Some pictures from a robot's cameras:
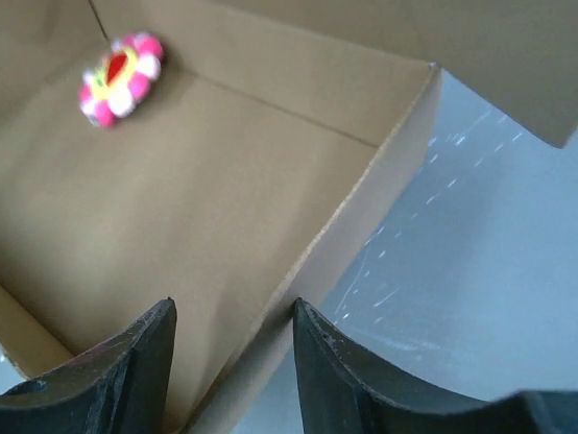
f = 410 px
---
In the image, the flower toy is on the left.
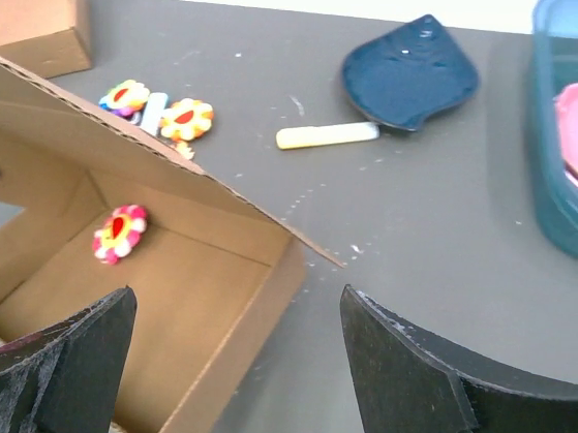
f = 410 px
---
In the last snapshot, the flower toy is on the left.
